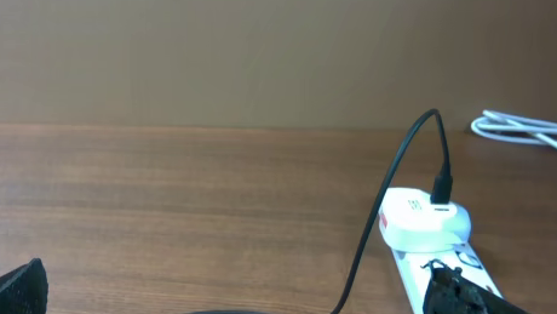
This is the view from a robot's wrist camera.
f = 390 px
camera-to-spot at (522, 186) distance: 51 centimetres
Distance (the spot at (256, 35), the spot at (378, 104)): 22 centimetres
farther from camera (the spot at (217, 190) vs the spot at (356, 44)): the spot at (356, 44)
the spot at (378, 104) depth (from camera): 63 centimetres
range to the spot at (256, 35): 57 centimetres
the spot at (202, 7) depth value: 55 centimetres
